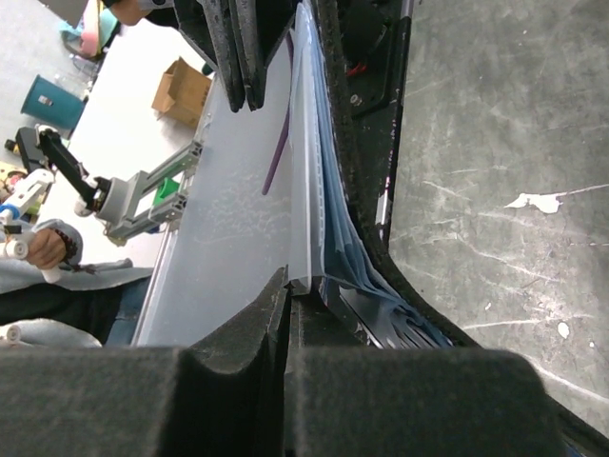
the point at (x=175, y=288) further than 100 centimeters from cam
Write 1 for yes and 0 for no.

0

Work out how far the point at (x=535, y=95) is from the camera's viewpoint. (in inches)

11.6 inches

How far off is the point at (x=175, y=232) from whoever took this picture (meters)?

0.785 meters

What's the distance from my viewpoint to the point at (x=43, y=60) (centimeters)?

252.2 centimeters

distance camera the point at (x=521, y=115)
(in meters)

0.297 meters

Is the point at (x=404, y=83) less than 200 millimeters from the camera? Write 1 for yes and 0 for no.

0

